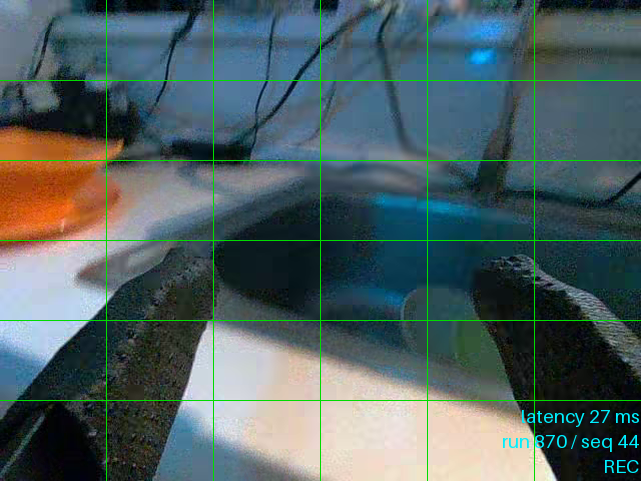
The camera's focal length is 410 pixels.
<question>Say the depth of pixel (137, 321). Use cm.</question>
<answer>6.7 cm</answer>
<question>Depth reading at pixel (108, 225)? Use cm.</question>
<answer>39.4 cm</answer>
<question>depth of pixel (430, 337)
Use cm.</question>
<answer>44.7 cm</answer>
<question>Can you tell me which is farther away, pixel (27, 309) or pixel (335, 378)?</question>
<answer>Pixel (27, 309)</answer>
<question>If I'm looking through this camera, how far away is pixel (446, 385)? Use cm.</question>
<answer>19.7 cm</answer>
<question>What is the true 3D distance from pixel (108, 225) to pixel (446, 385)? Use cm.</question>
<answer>34.0 cm</answer>
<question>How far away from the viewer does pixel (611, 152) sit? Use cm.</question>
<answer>52.1 cm</answer>
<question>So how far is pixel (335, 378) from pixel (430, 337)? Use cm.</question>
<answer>27.7 cm</answer>
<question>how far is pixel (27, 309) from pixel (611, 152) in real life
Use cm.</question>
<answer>63.6 cm</answer>
